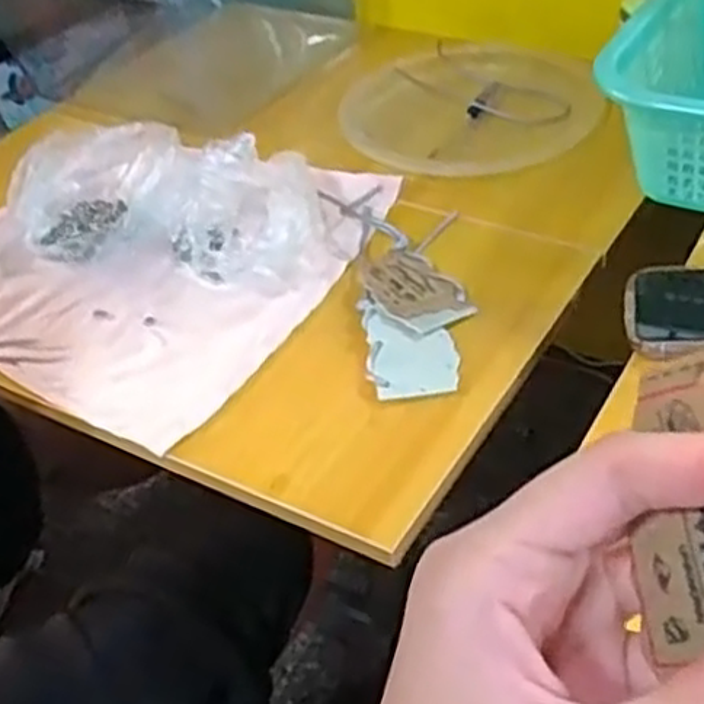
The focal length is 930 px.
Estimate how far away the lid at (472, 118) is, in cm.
86.0
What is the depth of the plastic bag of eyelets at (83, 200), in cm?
75.4
